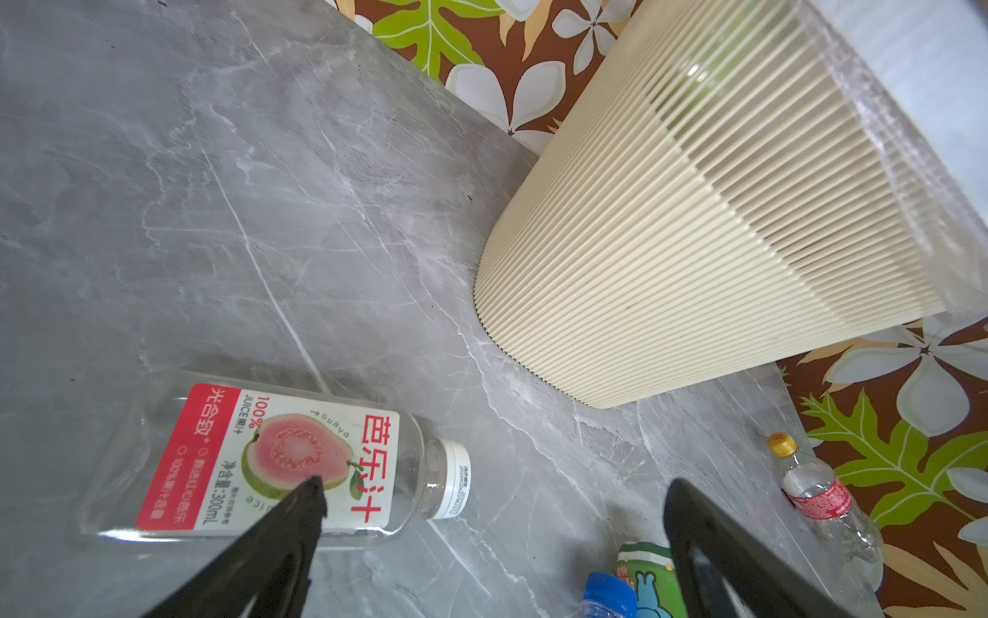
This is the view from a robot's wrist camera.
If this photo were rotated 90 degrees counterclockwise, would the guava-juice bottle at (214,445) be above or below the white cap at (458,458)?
Below.
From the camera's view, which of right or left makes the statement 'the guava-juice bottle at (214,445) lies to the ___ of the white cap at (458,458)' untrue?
Right.
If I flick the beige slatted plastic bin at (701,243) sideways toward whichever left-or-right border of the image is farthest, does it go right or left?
Left.
